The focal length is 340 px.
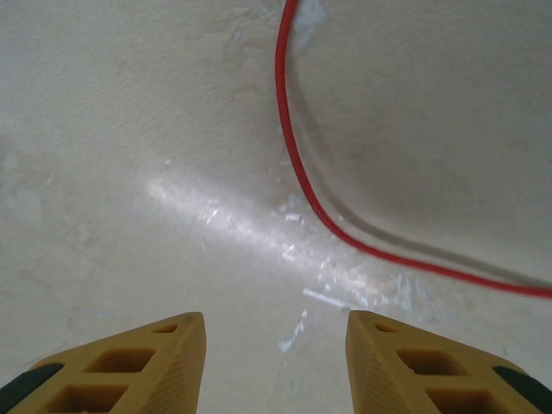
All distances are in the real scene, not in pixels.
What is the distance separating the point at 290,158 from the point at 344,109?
25 mm

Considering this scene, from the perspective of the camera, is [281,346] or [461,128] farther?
[281,346]

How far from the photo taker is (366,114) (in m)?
0.111

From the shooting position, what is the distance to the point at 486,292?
0.123 metres

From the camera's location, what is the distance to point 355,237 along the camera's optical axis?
126 mm

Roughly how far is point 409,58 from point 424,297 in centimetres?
8.5

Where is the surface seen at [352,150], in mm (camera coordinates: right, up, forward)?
(27, 19, 116)

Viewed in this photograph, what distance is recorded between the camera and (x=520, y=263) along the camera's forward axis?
11.7cm

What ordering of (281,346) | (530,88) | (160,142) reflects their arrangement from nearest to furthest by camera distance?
1. (530,88)
2. (160,142)
3. (281,346)

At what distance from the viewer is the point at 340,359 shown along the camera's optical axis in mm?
147

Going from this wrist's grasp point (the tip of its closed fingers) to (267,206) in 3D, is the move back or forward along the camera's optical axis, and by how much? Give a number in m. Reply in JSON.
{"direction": "forward", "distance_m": 0.036}

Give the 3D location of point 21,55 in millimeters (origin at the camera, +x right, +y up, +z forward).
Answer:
(-97, 57, 130)

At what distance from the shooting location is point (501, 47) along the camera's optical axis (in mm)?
97

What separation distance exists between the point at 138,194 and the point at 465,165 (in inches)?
4.82

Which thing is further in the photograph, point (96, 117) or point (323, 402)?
point (323, 402)

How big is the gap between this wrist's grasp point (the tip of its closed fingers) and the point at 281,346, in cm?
6.5

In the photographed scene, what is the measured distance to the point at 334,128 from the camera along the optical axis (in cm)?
11.4

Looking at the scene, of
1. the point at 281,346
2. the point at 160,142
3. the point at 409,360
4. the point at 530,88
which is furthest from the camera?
the point at 281,346

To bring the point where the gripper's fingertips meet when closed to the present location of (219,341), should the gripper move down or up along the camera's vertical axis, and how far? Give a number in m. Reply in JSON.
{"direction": "down", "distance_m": 0.030}

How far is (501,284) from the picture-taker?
11.9 cm

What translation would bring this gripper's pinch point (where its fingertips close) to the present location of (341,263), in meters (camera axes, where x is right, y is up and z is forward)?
(0.026, 0.011, 0.037)

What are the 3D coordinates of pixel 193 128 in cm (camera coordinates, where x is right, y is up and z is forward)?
(-3.0, 2.8, 12.5)

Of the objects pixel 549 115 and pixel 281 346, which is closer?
pixel 549 115

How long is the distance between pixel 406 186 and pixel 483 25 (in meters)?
0.051

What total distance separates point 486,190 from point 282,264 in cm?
7.7

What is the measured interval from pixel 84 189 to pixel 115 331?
76mm

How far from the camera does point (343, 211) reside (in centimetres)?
12.4
